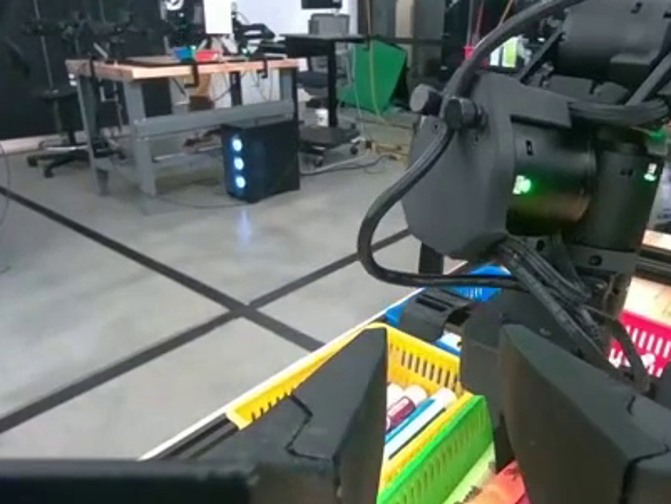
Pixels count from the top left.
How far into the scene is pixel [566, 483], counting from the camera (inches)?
Maybe 2.9 in.
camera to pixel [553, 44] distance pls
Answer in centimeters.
About 25.9 cm.
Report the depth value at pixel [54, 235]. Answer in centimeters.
Depth: 330.2 cm.
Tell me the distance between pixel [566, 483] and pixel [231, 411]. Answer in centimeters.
approx 30.1 cm
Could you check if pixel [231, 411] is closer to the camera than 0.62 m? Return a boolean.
True
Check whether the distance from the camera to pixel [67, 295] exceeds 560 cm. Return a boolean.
False
